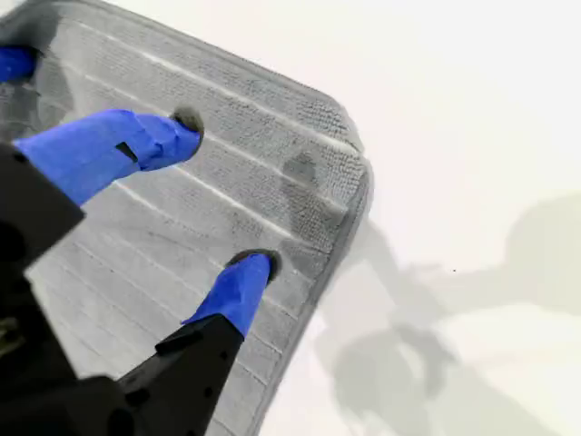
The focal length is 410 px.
Question: So is pixel (276, 21) further from the camera than 10 cm, would you say?
Answer: yep

